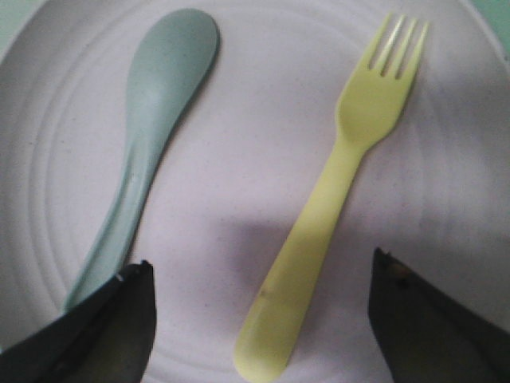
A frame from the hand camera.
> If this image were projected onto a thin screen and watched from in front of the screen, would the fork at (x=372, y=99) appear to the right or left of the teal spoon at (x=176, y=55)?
right
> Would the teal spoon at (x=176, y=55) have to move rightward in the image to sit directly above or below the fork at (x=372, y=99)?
yes
